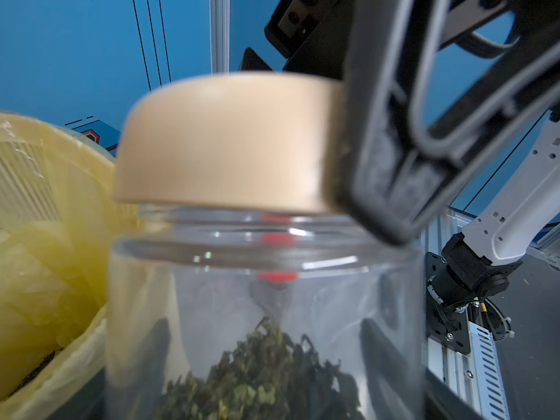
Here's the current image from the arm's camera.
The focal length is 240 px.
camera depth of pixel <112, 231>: 19.1 centimeters
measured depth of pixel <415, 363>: 6.4 centimeters
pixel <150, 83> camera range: 57.9 centimeters
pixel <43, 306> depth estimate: 25.3 centimeters
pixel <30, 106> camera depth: 39.1 centimeters
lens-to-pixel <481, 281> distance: 38.3 centimeters
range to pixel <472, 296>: 42.1 centimeters
